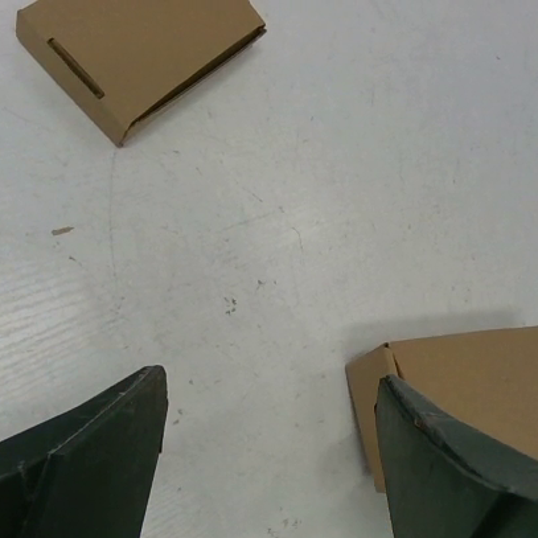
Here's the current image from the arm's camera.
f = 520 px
How far apart sideways are the gripper tips and the small box near (x=138, y=53), and in what direction? Measure in mm. A rough figure will do.
87 millimeters to the left

How far should I advance the hand so its fingertips are level with the small box near (x=138, y=53)? Measure in mm. A rough figure will do.
237 millimeters

Check the distance from my fingertips to the paper box near (x=501, y=397). Measure in mm. A rough figure will do.
264 millimeters

